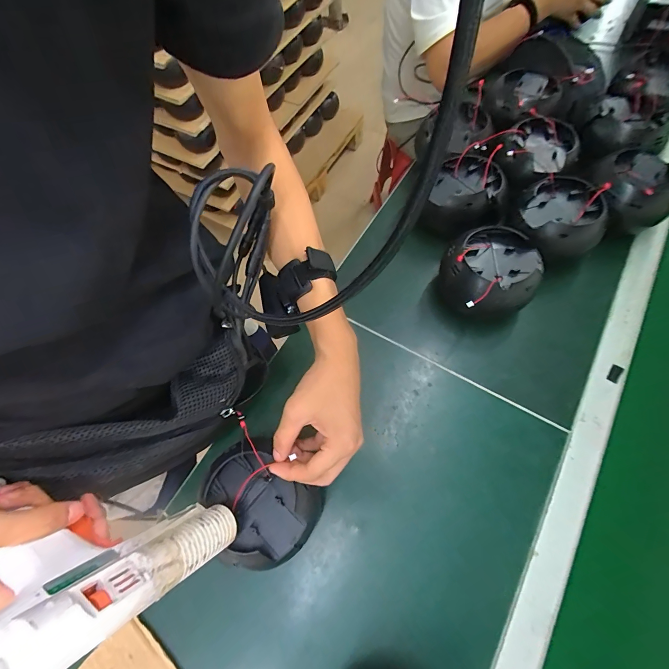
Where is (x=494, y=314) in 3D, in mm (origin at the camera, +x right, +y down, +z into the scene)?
(222, -28, 473)

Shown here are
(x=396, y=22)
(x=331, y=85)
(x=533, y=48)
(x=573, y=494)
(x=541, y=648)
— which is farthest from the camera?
(x=331, y=85)

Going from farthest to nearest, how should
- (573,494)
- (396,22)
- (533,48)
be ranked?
1. (396,22)
2. (533,48)
3. (573,494)

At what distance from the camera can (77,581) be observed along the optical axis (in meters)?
0.218

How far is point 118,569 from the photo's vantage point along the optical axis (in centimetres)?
23.8

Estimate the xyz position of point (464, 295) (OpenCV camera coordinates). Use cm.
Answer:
(17.8, -5.4, 46.8)

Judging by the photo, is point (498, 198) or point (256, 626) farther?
point (498, 198)

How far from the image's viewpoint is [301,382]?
319 mm

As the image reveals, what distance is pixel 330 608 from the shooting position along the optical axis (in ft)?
1.235

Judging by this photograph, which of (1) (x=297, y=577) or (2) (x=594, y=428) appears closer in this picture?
(1) (x=297, y=577)

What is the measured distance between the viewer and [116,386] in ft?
0.870

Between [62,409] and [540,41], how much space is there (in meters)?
1.022

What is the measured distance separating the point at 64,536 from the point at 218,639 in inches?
9.55

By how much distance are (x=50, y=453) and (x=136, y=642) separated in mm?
249

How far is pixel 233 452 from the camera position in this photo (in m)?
0.363

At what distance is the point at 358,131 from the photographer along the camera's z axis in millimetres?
1638

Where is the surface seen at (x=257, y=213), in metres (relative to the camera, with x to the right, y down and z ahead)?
(-0.070, -0.111, 0.311)

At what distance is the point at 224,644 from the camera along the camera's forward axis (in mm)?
376

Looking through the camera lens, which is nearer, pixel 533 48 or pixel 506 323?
pixel 506 323

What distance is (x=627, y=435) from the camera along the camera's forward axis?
3.308 feet

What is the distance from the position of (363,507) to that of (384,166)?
130.6 centimetres

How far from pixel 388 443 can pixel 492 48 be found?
34.09 inches

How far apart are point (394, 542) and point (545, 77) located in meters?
0.802
